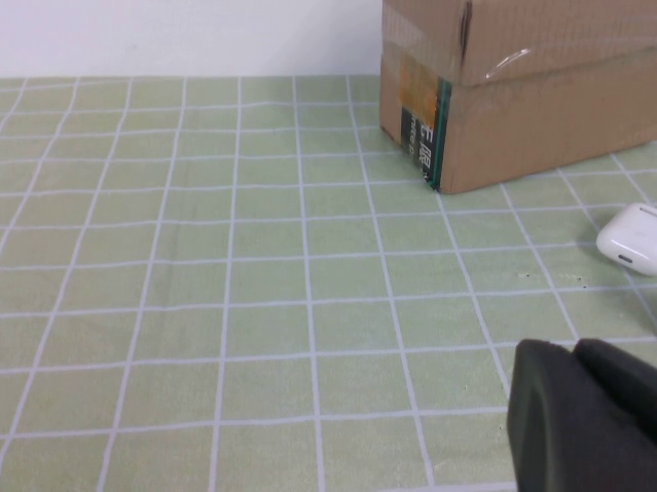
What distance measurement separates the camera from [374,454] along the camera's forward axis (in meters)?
0.29

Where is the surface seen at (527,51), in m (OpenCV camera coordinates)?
(0.123, -0.120, 0.393)

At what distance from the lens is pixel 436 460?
290mm

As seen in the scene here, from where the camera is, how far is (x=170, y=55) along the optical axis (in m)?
0.58

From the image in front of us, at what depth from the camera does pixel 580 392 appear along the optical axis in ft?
0.29

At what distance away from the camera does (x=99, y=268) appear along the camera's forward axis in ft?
1.29

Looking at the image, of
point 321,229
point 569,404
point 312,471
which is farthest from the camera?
point 321,229

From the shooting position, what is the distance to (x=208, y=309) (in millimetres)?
365

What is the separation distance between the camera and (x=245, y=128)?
52.6 centimetres

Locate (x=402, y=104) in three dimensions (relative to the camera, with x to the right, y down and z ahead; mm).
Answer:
(55, -105, 464)

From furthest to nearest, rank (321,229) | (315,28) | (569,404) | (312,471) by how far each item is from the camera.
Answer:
(315,28), (321,229), (312,471), (569,404)

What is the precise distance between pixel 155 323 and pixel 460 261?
0.19m

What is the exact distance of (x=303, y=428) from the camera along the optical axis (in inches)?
11.90

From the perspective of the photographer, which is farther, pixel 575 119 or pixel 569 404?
pixel 575 119

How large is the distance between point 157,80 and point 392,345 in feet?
1.25

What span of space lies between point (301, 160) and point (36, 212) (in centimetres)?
19.4

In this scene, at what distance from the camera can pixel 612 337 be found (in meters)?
0.35

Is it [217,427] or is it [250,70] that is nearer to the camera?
[217,427]

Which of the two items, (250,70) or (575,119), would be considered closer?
(575,119)

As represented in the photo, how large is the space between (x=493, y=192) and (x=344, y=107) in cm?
16.6

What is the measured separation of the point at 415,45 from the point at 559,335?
0.21 meters

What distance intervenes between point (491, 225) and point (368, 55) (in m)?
0.24

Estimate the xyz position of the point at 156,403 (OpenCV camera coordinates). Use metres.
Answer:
(-0.087, 0.080, 0.314)
